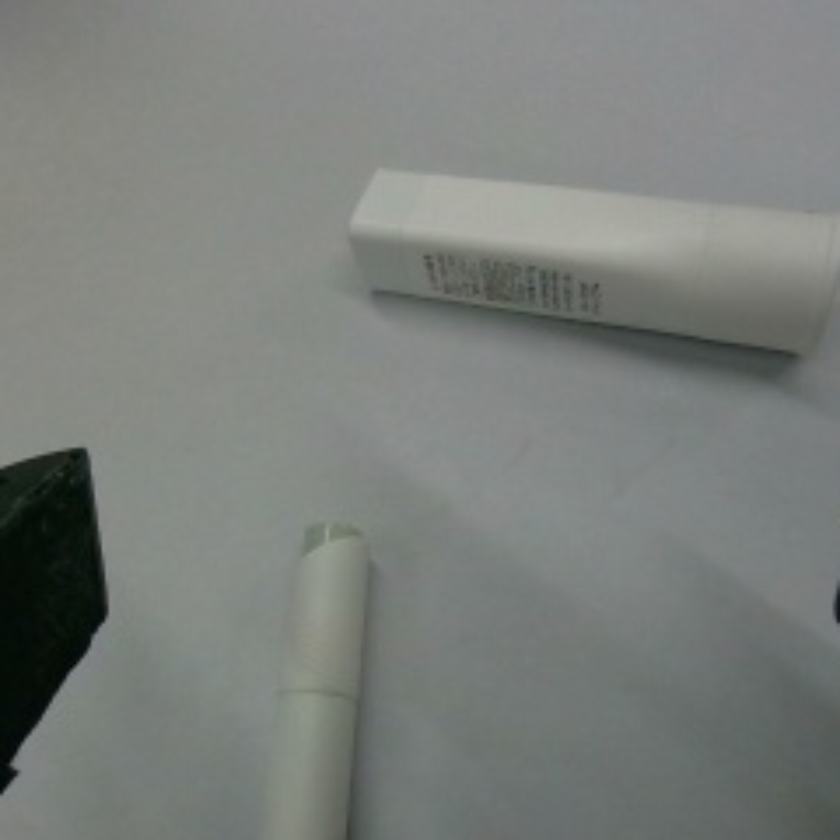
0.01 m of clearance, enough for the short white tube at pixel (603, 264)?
No.
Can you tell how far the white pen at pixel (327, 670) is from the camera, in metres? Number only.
0.119
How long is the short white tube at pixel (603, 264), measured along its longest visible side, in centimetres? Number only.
8.7
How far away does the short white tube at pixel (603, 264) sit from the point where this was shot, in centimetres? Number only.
13.5
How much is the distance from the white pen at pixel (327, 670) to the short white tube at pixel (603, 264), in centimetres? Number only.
8.4
